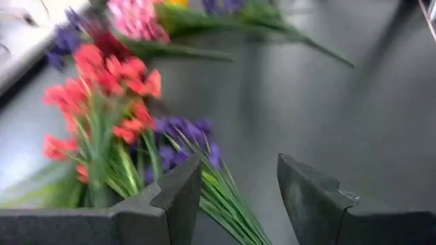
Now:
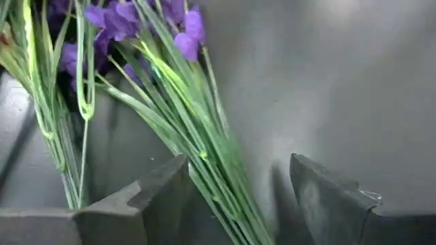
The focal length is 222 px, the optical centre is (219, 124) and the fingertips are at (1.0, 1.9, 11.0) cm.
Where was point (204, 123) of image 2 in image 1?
[231, 199]
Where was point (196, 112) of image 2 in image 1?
[226, 194]
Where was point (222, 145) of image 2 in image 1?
[243, 211]
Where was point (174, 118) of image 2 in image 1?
[215, 203]
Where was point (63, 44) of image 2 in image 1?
[142, 170]
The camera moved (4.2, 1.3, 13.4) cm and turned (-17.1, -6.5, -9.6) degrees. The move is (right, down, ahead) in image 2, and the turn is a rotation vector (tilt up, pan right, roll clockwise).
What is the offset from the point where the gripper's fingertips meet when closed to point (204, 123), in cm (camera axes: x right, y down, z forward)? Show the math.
Same point in image 1: (231, 199)
Lens distortion: small
Without the rotation = (231, 199) rotated by (17.1, 6.5, 9.6) degrees = (248, 134)
Disparity in x = 248 − 204 = 44 px
Pixels from centre = 248 − 219 = 29 px
Depth = (focal length × move right − pixels from centre × move ahead) / disparity = (222 × 4.2 − 29 × 13.4) / 44 = (932.4 − 388.6) / 44 = 543.8 / 44 = 12.4 cm
Right of the camera = (x − centre x) × depth / focal length = (204 − 219) × 12.4 / 222 = -0.8 cm
Down from the camera = (y − centre y) × depth / focal length = (123 − 124) × 12.4 / 222 = -0.1 cm
Offset = (right, down, depth) − fingertips = (-0.8, -0.1, 12.4) − (1.0, 1.9, 11.0) = (-1.8, -2.0, 1.4) cm
Would the fingertips close on that exact spot? no
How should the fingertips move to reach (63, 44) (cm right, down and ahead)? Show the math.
Same point in image 1: (142, 170)
Lens distortion: small
Without the rotation = (142, 170) rotated by (17.1, 6.5, 9.6) degrees = (169, 92)
Disparity in x = 169 − 63 = 106 px
Pixels from centre = 169 − 219 = -50 px
Depth = (focal length × move right − pixels from centre × move ahead) / disparity = (222 × 4.2 − (-50) × 13.4) / 106 = (932.4 − (-670)) / 106 = 1602.4 / 106 = 15.1 cm
Right of the camera ≈ -10.9 cm
Down from the camera ≈ -5.5 cm
Offset = (right, down, depth) − fingertips = (-10.9, -5.5, 15.1) − (1.0, 1.9, 11.0) = (-11.9, -7.4, 4.1) cm
Would the fingertips close on that exact spot? no
